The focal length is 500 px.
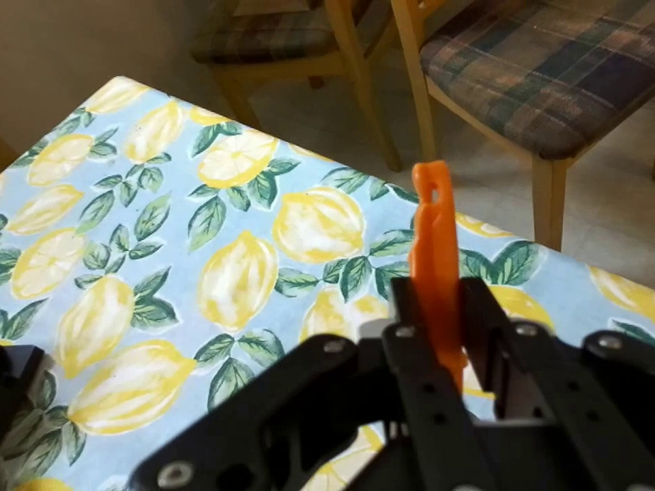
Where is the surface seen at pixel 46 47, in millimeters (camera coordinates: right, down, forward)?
(-711, -503, 1308)

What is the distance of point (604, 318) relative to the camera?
286 millimetres

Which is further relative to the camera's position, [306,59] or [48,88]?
[48,88]

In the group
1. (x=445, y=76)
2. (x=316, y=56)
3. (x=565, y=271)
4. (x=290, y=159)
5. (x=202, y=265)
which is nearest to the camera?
(x=565, y=271)

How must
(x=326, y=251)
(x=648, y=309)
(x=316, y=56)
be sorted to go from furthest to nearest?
(x=316, y=56) → (x=326, y=251) → (x=648, y=309)

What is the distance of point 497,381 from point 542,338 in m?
0.017

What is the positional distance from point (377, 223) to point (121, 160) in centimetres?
30.1

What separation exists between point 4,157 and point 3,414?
0.940m

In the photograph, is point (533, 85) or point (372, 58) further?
point (372, 58)

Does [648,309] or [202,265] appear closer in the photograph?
[648,309]

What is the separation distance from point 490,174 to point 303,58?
0.573m

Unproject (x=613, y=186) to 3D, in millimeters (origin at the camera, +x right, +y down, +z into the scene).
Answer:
(696, -144, 1188)

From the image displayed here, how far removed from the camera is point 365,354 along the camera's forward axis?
12.5 centimetres

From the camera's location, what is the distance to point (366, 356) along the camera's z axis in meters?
0.125

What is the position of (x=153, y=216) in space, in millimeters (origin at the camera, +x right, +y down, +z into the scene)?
(-157, -26, 463)

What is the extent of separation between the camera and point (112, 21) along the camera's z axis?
139.4cm

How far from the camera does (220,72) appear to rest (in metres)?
1.294

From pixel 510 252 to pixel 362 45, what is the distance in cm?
102.4

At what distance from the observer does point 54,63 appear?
52.61 inches

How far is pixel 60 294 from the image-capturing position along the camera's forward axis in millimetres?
442

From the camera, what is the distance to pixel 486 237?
0.341 metres

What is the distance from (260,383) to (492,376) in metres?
0.064

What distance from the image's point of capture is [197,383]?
34.7 cm
